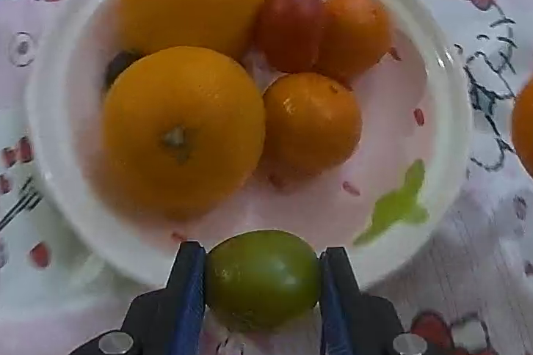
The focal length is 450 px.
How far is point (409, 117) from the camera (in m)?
0.210
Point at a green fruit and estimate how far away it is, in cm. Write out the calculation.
Location: (263, 274)
Edge pixels: (262, 230), (262, 330)
Size in the image = 330 - 230 = 100 px
Physical size ~ 2.6 cm
Depth = focal length * physical size / size in the image = 450 * 2.6 / 100 = 11.7 cm
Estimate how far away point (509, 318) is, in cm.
17.9
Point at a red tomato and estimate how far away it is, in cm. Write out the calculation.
Location: (292, 16)
Edge pixels: (257, 17), (323, 31)
Size in the image = sqrt((323 - 257)**2 + (31 - 17)**2) = 67 px
Physical size ~ 2.8 cm
Depth = focal length * physical size / size in the image = 450 * 2.8 / 67 = 18.8 cm
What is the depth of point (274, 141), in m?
0.178
